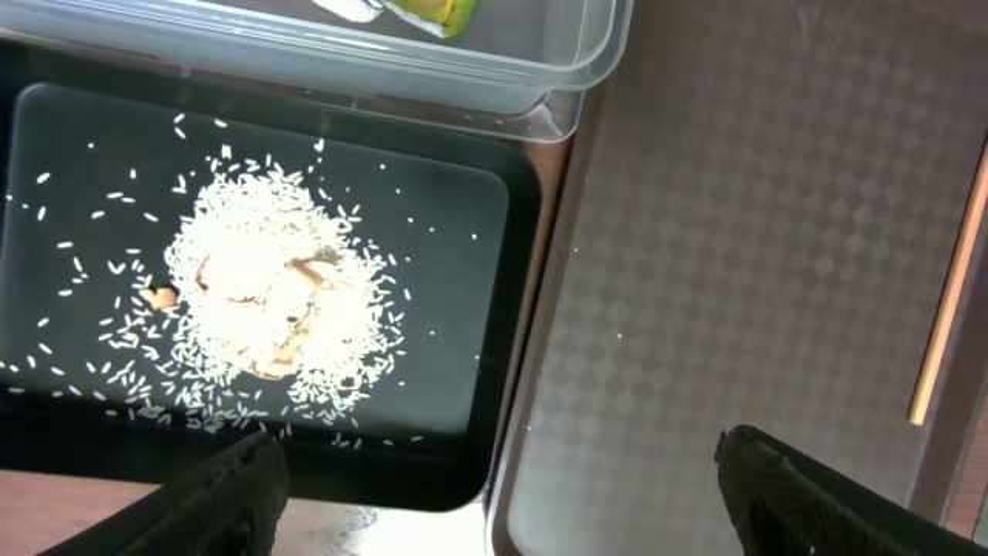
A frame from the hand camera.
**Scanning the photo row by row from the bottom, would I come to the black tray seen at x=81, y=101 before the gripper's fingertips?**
no

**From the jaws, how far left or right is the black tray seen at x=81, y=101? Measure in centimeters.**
21cm left

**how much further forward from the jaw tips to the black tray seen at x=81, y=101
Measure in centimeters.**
roughly 19cm

